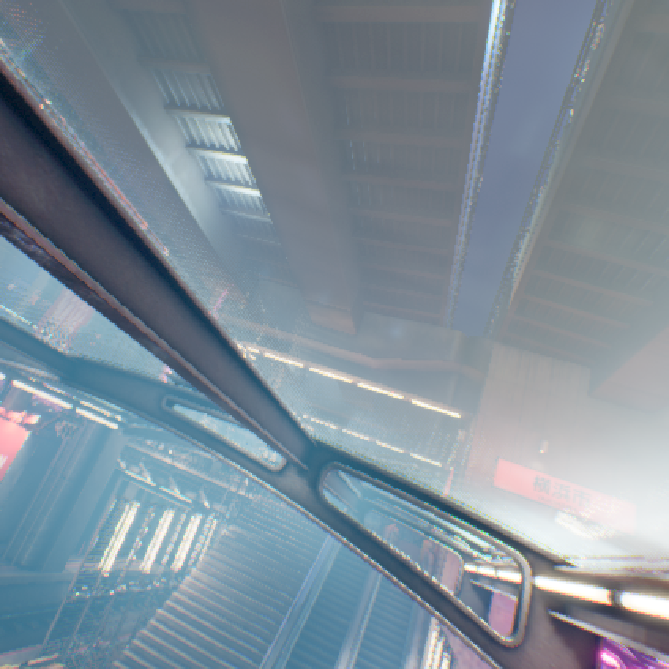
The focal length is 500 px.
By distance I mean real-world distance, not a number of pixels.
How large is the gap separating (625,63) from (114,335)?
42141 mm

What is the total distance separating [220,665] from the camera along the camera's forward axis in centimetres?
1674

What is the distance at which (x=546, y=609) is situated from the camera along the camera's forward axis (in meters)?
5.42

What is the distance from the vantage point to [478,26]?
923 centimetres

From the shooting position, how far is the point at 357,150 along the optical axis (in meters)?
13.9

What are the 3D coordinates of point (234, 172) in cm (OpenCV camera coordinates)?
(-354, -570, 1680)

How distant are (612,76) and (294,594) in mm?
19113

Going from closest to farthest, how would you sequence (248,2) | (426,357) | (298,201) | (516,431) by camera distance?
(248,2)
(298,201)
(516,431)
(426,357)

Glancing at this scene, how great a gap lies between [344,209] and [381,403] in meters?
22.1

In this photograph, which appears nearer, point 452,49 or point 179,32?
point 452,49

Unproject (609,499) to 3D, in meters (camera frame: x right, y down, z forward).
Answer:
(9.25, 5.42, 19.26)

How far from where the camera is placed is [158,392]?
6.78m

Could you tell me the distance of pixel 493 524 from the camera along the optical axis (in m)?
5.75

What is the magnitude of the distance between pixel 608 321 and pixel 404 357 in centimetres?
775

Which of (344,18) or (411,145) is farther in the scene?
(411,145)

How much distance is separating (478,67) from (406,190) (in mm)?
5006

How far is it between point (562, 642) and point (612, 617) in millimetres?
1447

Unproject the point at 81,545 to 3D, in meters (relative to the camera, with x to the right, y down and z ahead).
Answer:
(-14.02, 11.37, 28.09)

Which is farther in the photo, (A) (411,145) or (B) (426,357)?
(B) (426,357)

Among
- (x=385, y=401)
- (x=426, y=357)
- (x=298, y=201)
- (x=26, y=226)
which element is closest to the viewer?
(x=26, y=226)

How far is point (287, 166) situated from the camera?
12.8 meters

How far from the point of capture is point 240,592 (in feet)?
63.4

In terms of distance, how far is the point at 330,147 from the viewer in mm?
12940
